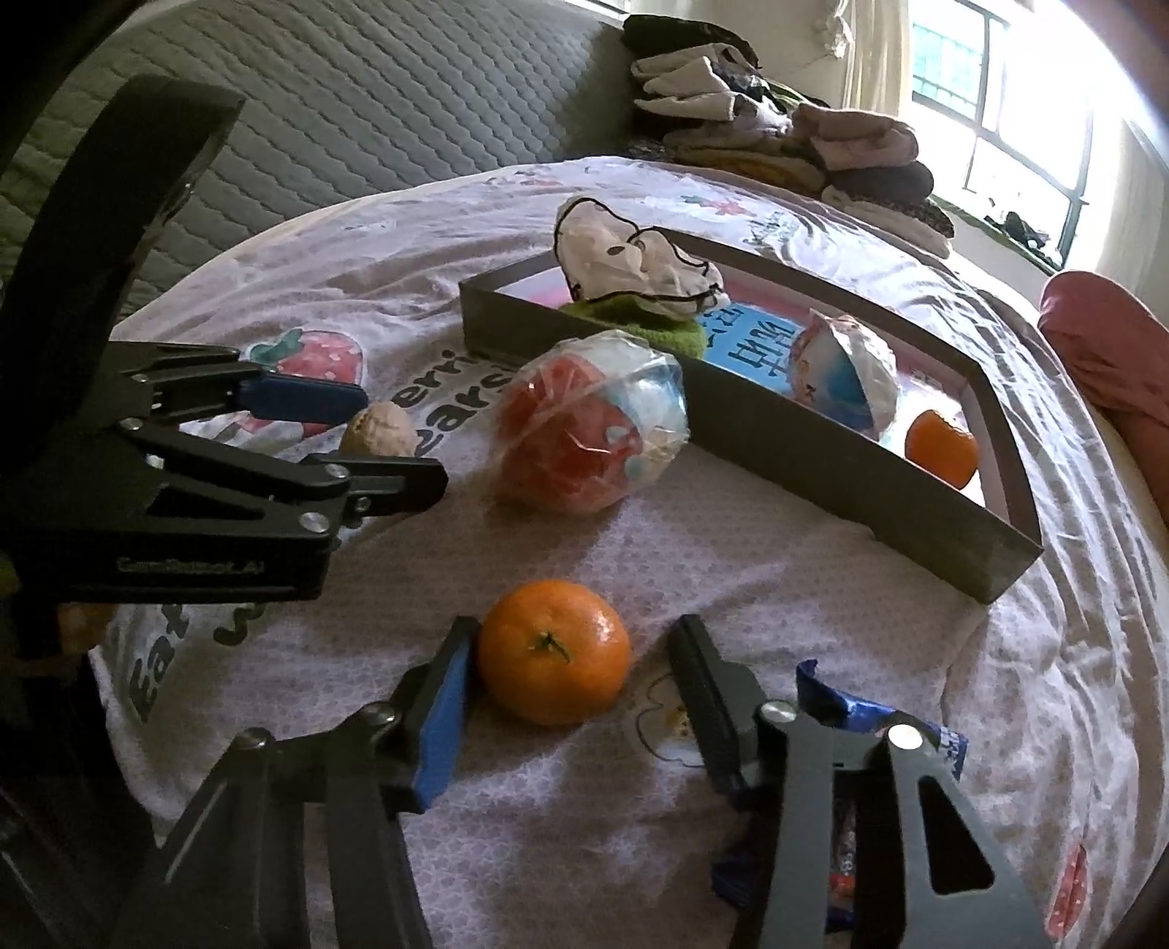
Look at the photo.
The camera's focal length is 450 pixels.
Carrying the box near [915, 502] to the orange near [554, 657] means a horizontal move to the left in the frame.
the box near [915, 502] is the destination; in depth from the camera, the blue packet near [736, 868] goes farther
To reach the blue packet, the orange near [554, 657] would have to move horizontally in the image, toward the right.
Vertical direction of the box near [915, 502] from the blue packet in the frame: up
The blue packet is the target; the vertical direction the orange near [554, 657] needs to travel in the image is down.
